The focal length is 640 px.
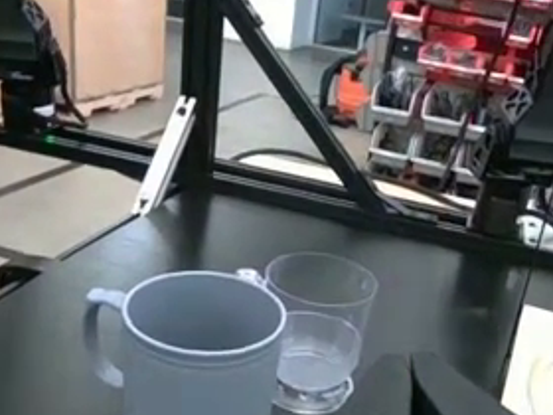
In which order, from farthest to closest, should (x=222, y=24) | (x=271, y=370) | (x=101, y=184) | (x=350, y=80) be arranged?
1. (x=350, y=80)
2. (x=101, y=184)
3. (x=222, y=24)
4. (x=271, y=370)

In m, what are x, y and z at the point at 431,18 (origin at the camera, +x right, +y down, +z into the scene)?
(0.570, -0.684, 2.351)

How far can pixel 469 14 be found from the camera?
229.2 centimetres

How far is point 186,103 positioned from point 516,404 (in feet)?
1.71

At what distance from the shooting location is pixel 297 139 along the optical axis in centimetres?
340.6

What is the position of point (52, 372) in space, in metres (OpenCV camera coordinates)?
(-0.147, 0.110, 0.430)

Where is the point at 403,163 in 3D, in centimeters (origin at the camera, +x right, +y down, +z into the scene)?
(47.6, -16.3, 235.9)

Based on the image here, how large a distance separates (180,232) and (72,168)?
9.576ft

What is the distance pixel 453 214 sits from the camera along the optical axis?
2.480ft

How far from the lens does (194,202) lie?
2.466ft

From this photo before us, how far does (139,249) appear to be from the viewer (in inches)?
24.37

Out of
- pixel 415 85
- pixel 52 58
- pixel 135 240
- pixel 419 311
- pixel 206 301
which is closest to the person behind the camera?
pixel 206 301

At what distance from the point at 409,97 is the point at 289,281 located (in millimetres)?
2072

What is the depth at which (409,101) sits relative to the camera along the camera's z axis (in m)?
2.39

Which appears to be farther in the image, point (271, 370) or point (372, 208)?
point (372, 208)

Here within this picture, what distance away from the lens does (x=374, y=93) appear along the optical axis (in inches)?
95.86

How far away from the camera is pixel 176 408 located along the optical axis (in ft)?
1.05

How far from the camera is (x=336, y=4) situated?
5097 millimetres

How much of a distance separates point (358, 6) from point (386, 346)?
192.66 inches

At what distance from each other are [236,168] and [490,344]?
1.387 feet

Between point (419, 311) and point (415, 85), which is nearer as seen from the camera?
point (419, 311)

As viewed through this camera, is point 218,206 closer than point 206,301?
No

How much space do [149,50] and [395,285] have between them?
3813mm
